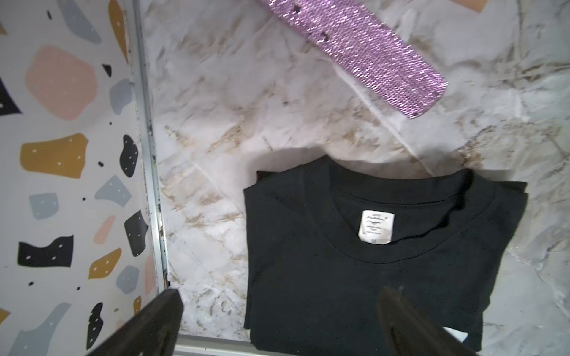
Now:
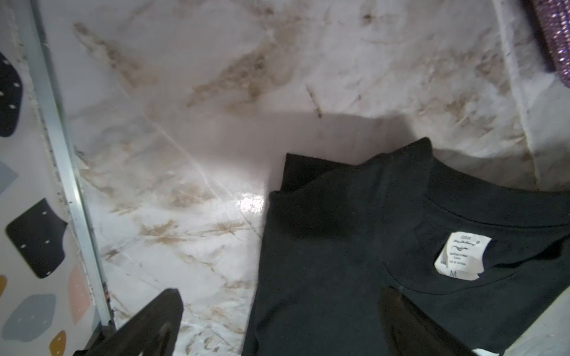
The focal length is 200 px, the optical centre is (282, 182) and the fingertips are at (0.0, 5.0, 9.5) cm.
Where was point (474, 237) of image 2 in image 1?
[383, 214]
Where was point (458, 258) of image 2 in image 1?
[374, 229]
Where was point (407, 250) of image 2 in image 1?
[338, 225]
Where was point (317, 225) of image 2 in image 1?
[270, 207]
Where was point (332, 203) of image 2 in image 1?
[277, 194]
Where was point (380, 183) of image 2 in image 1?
[299, 181]
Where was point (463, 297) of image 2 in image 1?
[402, 267]
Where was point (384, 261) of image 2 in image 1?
[325, 235]
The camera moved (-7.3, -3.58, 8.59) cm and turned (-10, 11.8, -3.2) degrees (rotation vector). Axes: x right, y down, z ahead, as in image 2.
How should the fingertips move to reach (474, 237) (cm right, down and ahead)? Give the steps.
Same point in image 1: (383, 214)
Lens distortion: small
Corrected for the turn = (383, 214) rotated by (10, -11.8, 3.2) degrees = (334, 182)
Parallax in x = 334 - 474 = -140 px
Pixels from centre = 334 - 282 = 52 px
Depth = (focal length * move right - pixels from centre * move ahead) / parallax = (200 * (-7.3) - 52 * 8.59) / (-140) = (-1460 - 446.68) / (-140) = -1906.68 / (-140) = 13.6 cm
Right of the camera ≈ 13.2 cm
Down from the camera ≈ 3.5 cm
From the fingertips = (right, down, depth) - fingertips = (13.2, 3.5, 13.6) - (0.0, 5.0, 9.5) = (13.2, -1.5, 4.1) cm
Would the fingertips close on that exact spot? no
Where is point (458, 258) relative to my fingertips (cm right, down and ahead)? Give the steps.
Same point in image 1: (374, 229)
Lens distortion: small
Corrected for the turn = (374, 229) rotated by (10, -11.8, 3.2) degrees = (325, 195)
Parallax in x = 325 - 458 = -133 px
Pixels from centre = 325 - 282 = 43 px
Depth = (focal length * move right - pixels from centre * move ahead) / parallax = (200 * (-7.3) - 43 * 8.59) / (-133) = (-1460 - 369.37) / (-133) = -1829.37 / (-133) = 13.8 cm
Right of the camera ≈ 12.2 cm
Down from the camera ≈ 4.9 cm
From the fingertips = (right, down, depth) - fingertips = (12.2, 4.9, 13.8) - (0.0, 5.0, 9.5) = (12.2, -0.1, 4.3) cm
Would the fingertips close on that exact spot? no
